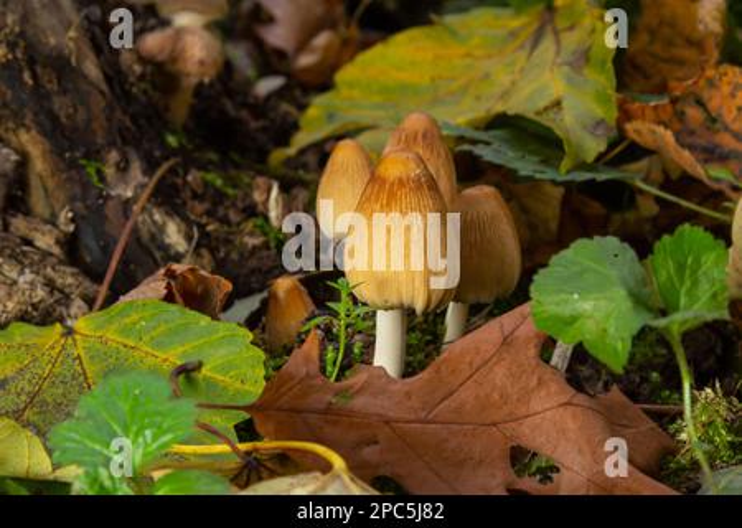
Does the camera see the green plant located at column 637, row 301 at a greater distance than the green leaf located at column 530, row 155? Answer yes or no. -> no
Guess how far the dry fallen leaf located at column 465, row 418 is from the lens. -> 43.3 centimeters
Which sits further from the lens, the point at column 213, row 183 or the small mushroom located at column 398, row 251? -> the point at column 213, row 183
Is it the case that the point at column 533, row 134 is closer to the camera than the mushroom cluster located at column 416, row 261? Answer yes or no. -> no
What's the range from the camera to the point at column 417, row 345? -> 52.4 centimeters
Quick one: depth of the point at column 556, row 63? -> 60.7 centimeters
